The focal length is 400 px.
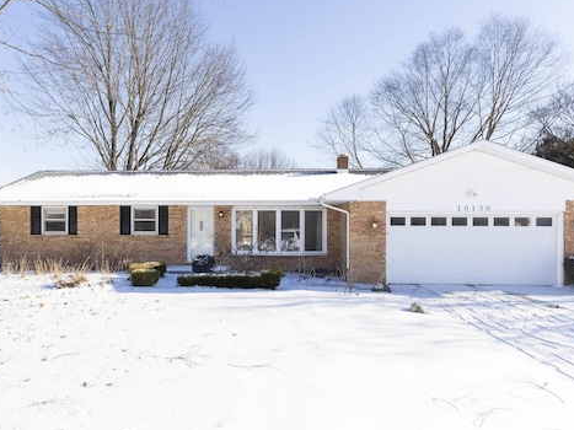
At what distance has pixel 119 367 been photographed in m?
5.24

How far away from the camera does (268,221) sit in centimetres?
1511

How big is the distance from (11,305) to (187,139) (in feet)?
60.8

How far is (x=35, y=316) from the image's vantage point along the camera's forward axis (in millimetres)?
7945

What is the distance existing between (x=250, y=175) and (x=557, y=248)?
12.0m

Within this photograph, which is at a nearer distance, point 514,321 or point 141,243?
point 514,321

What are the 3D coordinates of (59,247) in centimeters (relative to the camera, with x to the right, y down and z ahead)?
(-856, 121, 1529)

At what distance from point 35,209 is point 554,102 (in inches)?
1227

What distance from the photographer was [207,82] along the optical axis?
25381 mm

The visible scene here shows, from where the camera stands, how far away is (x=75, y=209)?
602 inches

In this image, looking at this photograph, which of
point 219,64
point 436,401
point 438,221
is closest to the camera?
point 436,401

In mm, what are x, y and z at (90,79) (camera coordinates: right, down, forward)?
(-2475, -1715, 5010)

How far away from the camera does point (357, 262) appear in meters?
12.5

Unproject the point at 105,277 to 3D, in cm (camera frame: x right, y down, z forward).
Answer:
(-577, 195, 1290)

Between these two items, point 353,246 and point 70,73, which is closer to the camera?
point 70,73

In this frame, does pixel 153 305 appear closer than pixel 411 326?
No

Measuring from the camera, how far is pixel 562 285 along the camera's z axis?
12050 mm

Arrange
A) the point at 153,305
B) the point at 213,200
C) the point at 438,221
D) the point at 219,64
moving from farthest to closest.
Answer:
the point at 219,64, the point at 213,200, the point at 438,221, the point at 153,305

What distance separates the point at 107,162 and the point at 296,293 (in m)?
19.5

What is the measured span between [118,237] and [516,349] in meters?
13.5

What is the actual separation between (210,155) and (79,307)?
68.7ft

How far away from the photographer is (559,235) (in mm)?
11963

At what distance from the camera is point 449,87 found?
95.4ft
